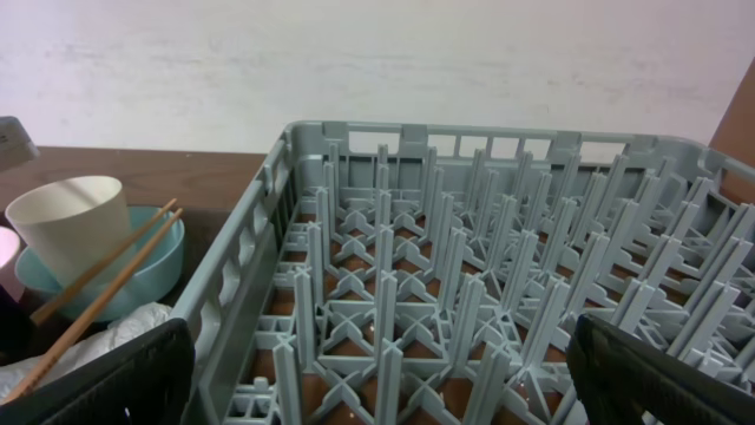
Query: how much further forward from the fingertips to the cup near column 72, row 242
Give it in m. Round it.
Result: Roughly 0.17 m ahead of the tips.
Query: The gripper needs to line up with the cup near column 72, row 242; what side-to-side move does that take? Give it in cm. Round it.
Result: Approximately 22 cm left.
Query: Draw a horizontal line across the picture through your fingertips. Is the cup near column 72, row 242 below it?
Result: No.
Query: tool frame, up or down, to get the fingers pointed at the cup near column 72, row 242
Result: The gripper should go down.
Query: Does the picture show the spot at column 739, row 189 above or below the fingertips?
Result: The spot at column 739, row 189 appears above the fingertips in the picture.
